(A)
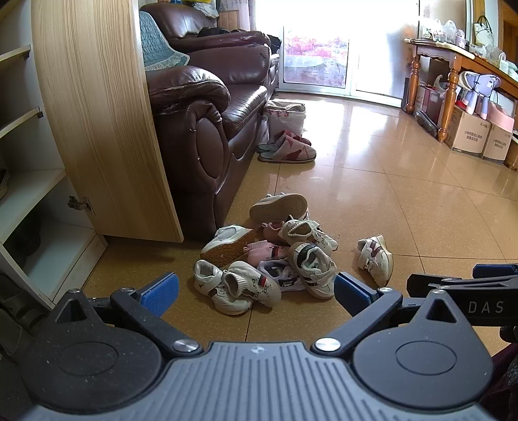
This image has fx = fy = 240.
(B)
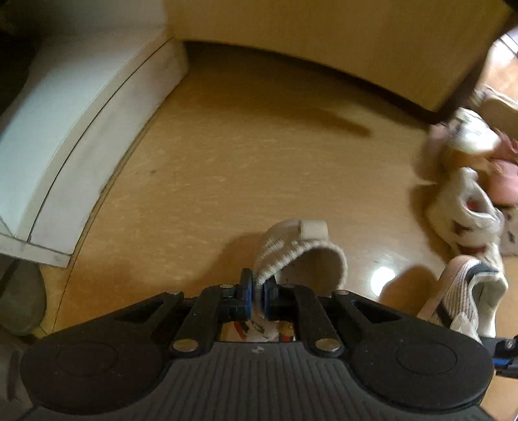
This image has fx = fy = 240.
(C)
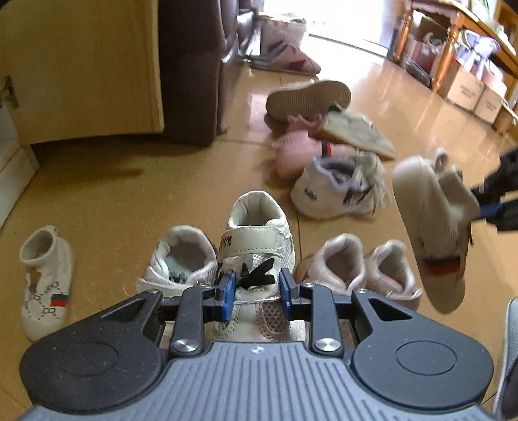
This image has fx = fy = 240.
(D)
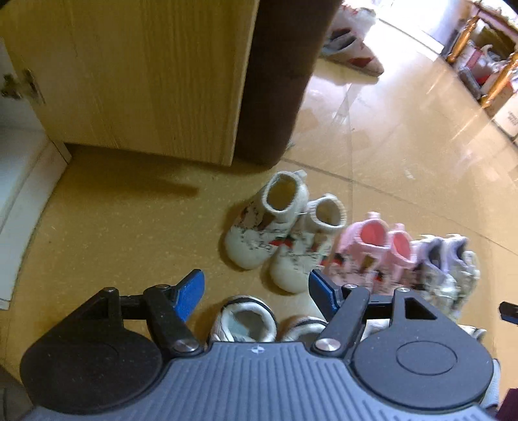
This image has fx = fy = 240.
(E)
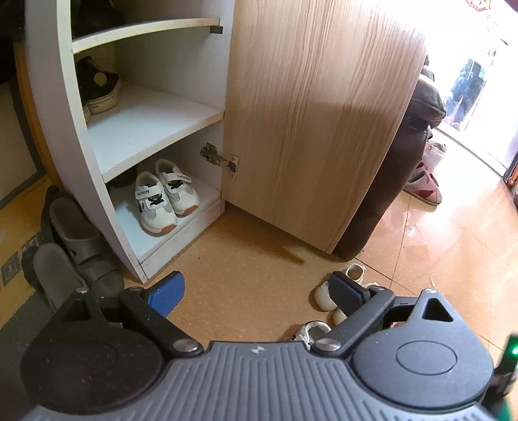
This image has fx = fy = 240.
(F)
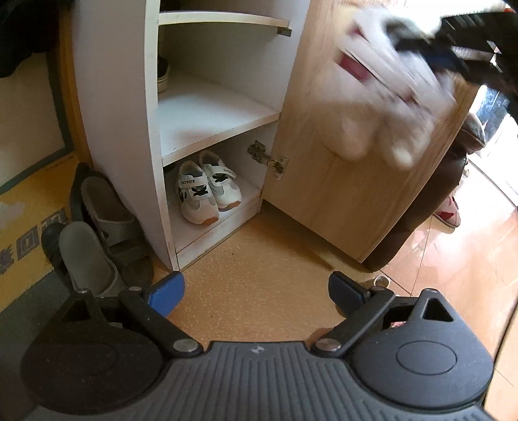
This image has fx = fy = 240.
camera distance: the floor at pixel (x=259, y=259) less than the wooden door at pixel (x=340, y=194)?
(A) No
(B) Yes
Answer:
A
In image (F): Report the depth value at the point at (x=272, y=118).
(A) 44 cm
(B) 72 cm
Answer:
A
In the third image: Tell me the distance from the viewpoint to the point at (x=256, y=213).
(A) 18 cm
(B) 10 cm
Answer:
A
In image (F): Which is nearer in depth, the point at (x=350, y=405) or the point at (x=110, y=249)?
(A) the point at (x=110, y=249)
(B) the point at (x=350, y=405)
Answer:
B
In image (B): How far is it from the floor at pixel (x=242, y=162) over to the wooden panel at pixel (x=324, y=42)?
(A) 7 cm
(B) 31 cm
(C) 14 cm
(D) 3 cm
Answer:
C
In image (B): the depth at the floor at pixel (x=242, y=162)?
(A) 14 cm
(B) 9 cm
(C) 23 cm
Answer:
C
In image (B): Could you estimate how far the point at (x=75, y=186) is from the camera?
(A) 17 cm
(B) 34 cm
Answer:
A
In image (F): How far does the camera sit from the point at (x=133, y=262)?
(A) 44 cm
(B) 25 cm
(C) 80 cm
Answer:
A
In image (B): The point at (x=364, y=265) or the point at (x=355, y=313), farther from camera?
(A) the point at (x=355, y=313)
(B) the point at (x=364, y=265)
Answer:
B
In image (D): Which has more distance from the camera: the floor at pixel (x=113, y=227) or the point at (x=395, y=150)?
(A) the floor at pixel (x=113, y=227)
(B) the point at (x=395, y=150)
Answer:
B
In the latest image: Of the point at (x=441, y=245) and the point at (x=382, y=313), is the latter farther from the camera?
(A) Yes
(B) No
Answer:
B
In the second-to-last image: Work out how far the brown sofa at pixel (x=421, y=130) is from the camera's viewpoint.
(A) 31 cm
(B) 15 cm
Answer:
A
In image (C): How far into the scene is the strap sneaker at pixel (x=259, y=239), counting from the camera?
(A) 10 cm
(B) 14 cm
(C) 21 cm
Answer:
B
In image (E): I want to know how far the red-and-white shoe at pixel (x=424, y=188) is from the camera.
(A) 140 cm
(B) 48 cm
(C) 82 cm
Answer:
C
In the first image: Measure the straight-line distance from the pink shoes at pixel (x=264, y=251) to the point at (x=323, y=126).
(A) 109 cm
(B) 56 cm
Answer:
A
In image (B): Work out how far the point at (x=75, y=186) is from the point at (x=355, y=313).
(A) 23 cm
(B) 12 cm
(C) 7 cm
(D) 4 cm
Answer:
A
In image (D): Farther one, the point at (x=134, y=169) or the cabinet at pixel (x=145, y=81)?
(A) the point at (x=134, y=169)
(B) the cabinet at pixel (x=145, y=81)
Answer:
A
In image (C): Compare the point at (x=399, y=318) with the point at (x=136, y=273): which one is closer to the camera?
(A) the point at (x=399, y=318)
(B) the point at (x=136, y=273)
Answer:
A
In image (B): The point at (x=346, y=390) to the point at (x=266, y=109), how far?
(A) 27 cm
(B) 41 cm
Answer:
A
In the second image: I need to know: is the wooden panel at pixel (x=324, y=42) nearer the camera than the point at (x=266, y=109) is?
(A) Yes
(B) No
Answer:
A
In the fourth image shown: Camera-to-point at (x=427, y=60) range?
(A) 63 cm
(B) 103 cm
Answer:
B
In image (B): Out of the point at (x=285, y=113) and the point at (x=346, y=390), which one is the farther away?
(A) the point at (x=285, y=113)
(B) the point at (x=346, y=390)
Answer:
A
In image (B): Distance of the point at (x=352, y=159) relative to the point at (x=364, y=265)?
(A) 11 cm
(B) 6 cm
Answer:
A
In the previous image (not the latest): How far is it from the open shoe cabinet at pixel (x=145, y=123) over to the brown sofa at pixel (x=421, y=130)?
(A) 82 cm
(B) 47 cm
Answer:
B
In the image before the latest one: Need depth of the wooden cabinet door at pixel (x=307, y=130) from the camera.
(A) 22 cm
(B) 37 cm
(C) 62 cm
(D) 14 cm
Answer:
B
